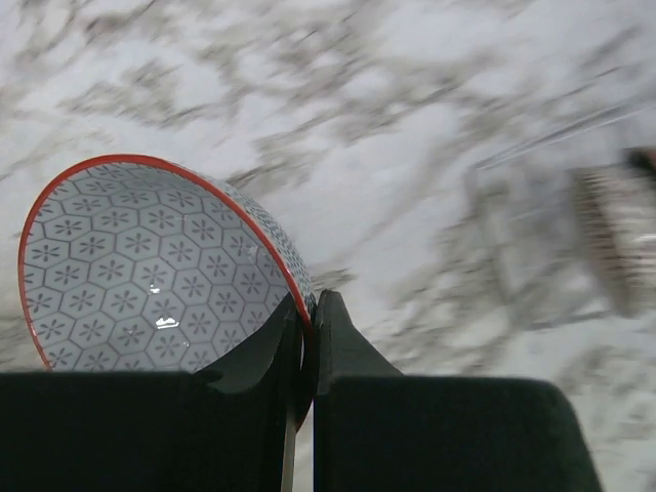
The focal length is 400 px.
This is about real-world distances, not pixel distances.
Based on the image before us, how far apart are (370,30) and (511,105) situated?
0.148 m

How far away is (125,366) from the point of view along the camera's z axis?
0.564ft

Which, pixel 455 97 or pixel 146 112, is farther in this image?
pixel 455 97

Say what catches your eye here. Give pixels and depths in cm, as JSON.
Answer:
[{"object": "lattice bowl", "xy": [124, 271], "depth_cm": 17.2}]

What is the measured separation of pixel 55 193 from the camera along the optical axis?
139 millimetres

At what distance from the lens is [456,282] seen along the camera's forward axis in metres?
0.344

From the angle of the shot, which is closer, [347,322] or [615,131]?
[347,322]

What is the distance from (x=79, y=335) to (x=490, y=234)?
315 mm

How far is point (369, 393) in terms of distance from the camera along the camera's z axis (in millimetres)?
33

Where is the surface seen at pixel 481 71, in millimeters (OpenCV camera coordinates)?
(130, -156, 346)

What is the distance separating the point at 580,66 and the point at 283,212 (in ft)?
1.097

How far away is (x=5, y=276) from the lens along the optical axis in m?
0.230

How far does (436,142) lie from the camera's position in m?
0.332

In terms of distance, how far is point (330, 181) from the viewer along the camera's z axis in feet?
0.983

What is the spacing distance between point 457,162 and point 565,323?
7.84 inches

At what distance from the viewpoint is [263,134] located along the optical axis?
0.281 m

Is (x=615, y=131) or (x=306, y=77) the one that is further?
(x=615, y=131)

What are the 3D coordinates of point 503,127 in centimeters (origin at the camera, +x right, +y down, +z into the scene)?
(15.4, -11.1, 35.7)
